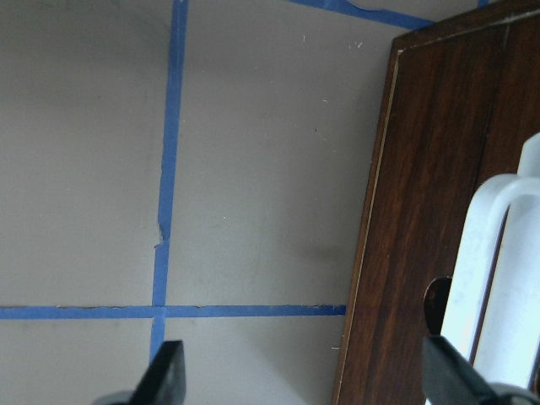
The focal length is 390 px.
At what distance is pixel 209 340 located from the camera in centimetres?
31.8

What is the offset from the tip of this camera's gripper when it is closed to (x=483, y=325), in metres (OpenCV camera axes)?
(0.085, -0.003, 0.019)

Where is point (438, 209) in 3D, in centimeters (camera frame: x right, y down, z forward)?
(10.2, 0.6, 24.3)

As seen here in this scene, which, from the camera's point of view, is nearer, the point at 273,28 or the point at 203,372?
the point at 273,28

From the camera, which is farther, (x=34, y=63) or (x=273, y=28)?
(x=273, y=28)

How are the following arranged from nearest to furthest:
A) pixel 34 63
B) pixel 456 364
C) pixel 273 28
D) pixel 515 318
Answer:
pixel 456 364 → pixel 515 318 → pixel 34 63 → pixel 273 28

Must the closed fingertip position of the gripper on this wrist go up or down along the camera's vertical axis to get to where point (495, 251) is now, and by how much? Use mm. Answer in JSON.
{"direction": "up", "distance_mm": 37}

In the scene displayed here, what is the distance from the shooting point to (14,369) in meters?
0.282

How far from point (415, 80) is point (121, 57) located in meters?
0.201

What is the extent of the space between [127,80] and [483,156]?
0.225m

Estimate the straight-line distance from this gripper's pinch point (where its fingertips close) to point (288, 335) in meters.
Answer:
0.187

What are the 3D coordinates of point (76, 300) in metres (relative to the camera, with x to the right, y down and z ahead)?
(-0.145, 0.073, 0.284)

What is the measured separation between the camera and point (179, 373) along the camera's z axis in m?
0.136

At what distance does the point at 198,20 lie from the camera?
0.872 ft

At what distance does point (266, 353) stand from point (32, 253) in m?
0.197

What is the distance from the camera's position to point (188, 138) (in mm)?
280

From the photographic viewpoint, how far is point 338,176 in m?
0.318

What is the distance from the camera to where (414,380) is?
0.831 feet

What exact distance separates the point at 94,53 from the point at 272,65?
120 mm

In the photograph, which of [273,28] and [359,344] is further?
[359,344]

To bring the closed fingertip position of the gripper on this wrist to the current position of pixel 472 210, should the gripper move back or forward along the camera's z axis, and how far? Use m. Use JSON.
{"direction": "forward", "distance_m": 0.024}

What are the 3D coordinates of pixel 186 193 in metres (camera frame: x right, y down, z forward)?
(-0.066, -0.005, 0.288)

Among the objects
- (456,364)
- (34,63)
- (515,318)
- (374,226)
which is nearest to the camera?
(456,364)

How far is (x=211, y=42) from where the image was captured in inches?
10.67

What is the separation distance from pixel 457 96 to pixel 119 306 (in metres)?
0.274

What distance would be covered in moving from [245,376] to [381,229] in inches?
6.77

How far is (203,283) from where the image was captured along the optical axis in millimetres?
307
